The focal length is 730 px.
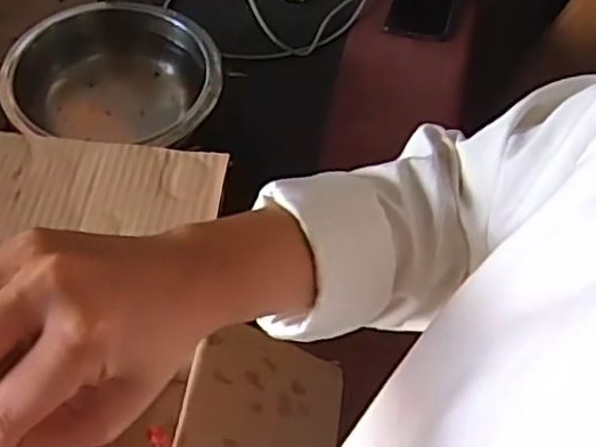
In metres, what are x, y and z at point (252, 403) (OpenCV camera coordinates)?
(-0.032, 0.117, 0.497)

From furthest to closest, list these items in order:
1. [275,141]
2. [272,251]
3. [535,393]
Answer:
[275,141]
[272,251]
[535,393]

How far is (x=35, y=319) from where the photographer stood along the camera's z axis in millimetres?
231

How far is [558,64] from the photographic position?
108.9 centimetres

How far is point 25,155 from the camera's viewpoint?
562 millimetres

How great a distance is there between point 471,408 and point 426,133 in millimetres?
156

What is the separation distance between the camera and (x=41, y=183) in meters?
0.555

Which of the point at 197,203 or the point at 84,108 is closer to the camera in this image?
the point at 197,203

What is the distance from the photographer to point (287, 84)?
0.850 m

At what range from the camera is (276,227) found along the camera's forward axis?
0.326 m

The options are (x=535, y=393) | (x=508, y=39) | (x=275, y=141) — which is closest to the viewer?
(x=535, y=393)

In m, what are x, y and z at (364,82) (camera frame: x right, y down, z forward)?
(0.078, -0.170, 0.871)

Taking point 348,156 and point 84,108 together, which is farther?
point 348,156

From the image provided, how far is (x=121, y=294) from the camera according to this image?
24.6 centimetres

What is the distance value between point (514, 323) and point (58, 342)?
169 millimetres

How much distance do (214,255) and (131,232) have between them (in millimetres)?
267

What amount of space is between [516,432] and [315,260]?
0.104m

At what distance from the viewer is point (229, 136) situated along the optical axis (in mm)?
829

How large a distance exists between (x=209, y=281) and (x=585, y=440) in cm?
13.8

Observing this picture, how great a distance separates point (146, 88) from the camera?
0.786 metres

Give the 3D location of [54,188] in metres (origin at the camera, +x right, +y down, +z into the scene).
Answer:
(-0.192, -0.027, 0.553)

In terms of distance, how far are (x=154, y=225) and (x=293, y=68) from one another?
1.235ft

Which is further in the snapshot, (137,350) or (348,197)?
(348,197)
